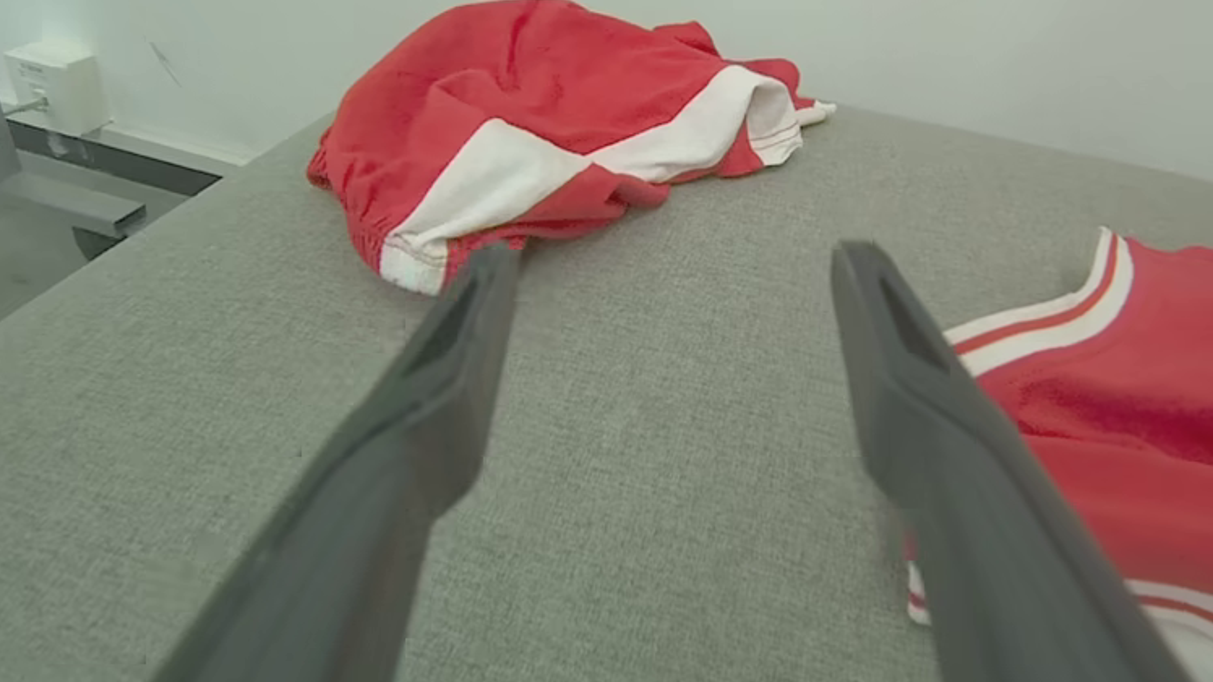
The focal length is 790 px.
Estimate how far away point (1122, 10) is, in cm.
59.3
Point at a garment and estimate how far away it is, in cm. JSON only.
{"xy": [633, 127], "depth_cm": 37.3}
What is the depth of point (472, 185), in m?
0.278
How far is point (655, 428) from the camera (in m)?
0.251
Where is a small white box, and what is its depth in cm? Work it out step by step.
Location: (55, 78)
Endpoints: (45, 41), (71, 135)
Span in the image = sqrt((71 - 45)^2 + (135 - 41)^2) = 98 px
Real span: about 10.5 cm
Distance from the camera = focal length * real span / span in the image = 790 * 10.5 / 98 = 84.6 cm
